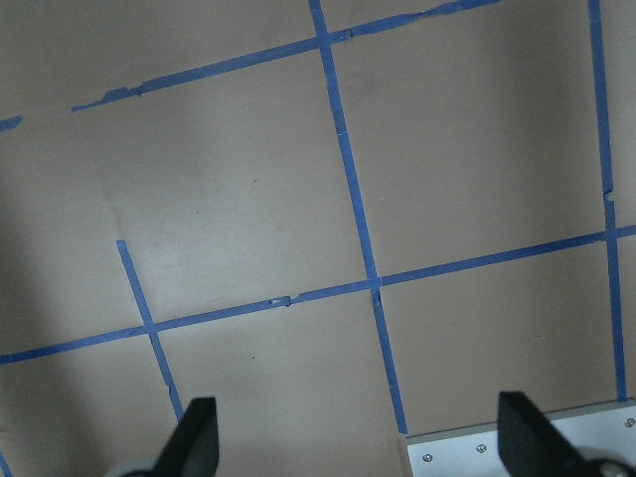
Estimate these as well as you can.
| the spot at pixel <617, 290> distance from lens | 47 centimeters |
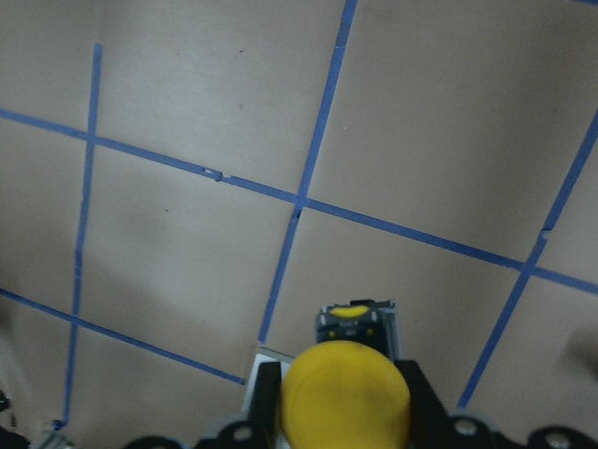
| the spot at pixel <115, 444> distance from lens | 68 centimeters |
